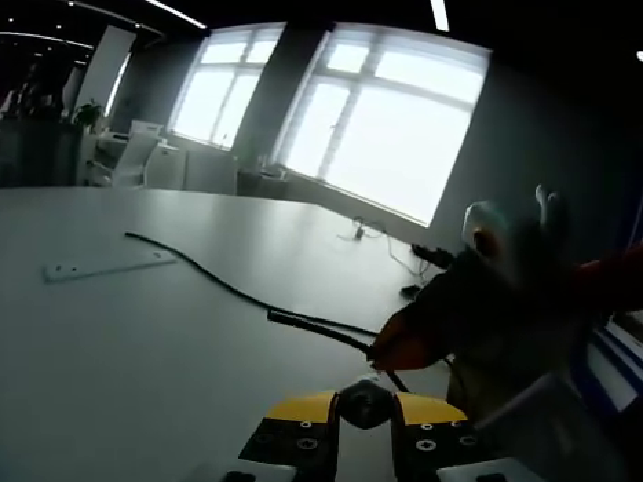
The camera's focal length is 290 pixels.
In this image, the depth of the spot at pixel (317,174) is roughly 2.93 m.
Depth comparison of the spot at pixel (423,102) and the spot at pixel (174,174): the farther is the spot at pixel (174,174).
From the camera, the spot at pixel (238,148) is more distant than the spot at pixel (383,267) by 2.38 m.
Along the camera's viewing axis, the spot at pixel (303,90) is 3.03 m out.
From the viewpoint of this photo, the spot at pixel (506,69) is 1.86 m away.
Measured point to point, the spot at pixel (303,90) and the spot at pixel (383,267) are 2.70 m apart.
